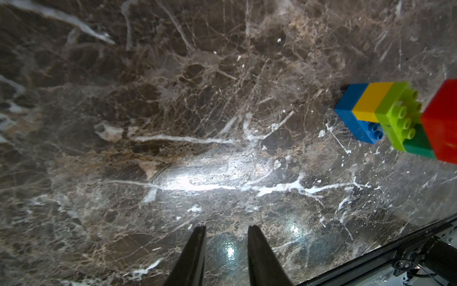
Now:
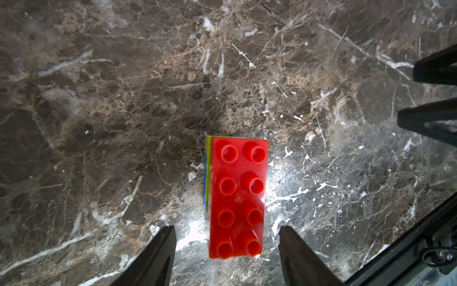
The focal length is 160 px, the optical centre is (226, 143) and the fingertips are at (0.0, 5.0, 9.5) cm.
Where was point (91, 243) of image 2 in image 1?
[229, 151]
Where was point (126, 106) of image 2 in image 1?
[317, 38]
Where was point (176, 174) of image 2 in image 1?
[314, 126]
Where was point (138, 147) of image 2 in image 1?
[304, 83]
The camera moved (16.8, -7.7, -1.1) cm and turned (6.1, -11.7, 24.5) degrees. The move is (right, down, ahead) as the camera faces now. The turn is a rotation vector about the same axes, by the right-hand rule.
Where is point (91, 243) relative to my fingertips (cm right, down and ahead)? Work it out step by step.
In image 1: (229, 151)
Lens distortion: small
With the camera's turn undone = (229, 151) rotated by (-6.1, 11.7, -24.5) degrees = (268, 159)
Disparity in x = 268 - 91 = 177 px
Pixels from centre = 268 - 226 = 42 px
Depth = (focal length * move right - pixels from centre * move ahead) / disparity = (160 * 16.8 - 42 * (-1.1)) / 177 = (2688 - (-46.2)) / 177 = 2734.2 / 177 = 15.4 cm
Right of the camera ≈ -13.0 cm
Down from the camera ≈ 9.1 cm
Offset = (right, down, depth) - fingertips = (-13.0, 9.1, 15.4) - (0.0, 5.0, 9.5) = (-13.0, 4.1, 5.9) cm
If I closed now, would that point be between the fingertips? no
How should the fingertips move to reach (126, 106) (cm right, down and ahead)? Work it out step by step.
In image 1: (317, 38)
Lens distortion: small
With the camera's turn undone = (317, 38) rotated by (-6.1, 11.7, -24.5) degrees = (302, 15)
Disparity in x = 302 - 126 = 176 px
Pixels from centre = 302 - 226 = 76 px
Depth = (focal length * move right - pixels from centre * move ahead) / disparity = (160 * 16.8 - 76 * (-1.1)) / 176 = (2688 - (-83.6)) / 176 = 2771.6 / 176 = 15.7 cm
Right of the camera ≈ -9.8 cm
Down from the camera ≈ -3.4 cm
Offset = (right, down, depth) - fingertips = (-9.8, -3.4, 15.7) - (0.0, 5.0, 9.5) = (-9.8, -8.4, 6.2) cm
If I closed now, would that point be between the fingertips? no
